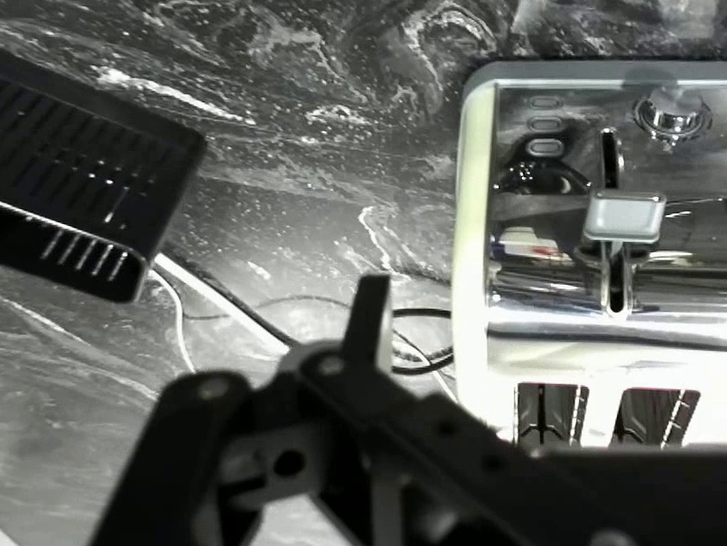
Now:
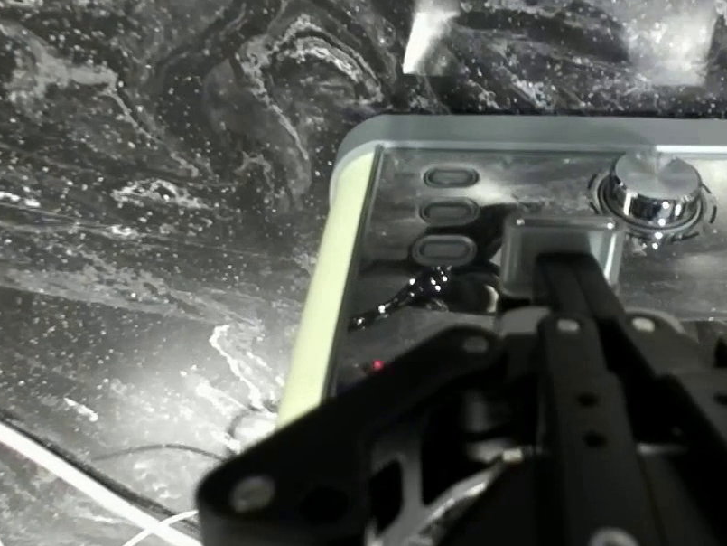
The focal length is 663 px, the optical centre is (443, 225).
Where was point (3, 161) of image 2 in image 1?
[236, 94]
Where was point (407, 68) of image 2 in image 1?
[514, 29]
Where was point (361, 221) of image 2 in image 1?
[492, 132]
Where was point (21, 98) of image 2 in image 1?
[256, 53]
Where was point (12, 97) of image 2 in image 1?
[250, 51]
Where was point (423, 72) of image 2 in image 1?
[524, 32]
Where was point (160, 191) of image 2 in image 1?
[338, 112]
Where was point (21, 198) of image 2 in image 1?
[243, 118]
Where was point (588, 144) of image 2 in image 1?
[633, 80]
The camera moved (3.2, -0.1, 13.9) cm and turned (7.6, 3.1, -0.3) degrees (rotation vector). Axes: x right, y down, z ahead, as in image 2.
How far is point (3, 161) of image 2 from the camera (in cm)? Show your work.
Same point in image 1: (236, 94)
Lens distortion: small
Corrected for the turn = (236, 94) rotated by (-7.6, -3.1, 0.3) degrees = (200, 181)
Shift in x = 200 - 3 = 197 px
Pixels from centre = 200 - 443 = -243 px
Depth = (focal length * move right - pixels from centre * move ahead) / shift = (663 * 3.2 - (-243) * 13.9) / 197 = (2121.6 - (-3377.7)) / 197 = 5499.3 / 197 = 27.9 cm
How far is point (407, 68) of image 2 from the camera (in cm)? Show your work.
Same point in image 1: (514, 29)
Lens distortion: small
Corrected for the turn = (514, 29) rotated by (-7.6, -3.1, 0.3) degrees = (477, 122)
Shift in x = 477 - 407 = 70 px
Pixels from centre = 477 - 443 = 34 px
Depth = (focal length * move right - pixels from centre * move ahead) / shift = (663 * 3.2 - 34 * 13.9) / 70 = (2121.6 - 472.6) / 70 = 1649 / 70 = 23.6 cm
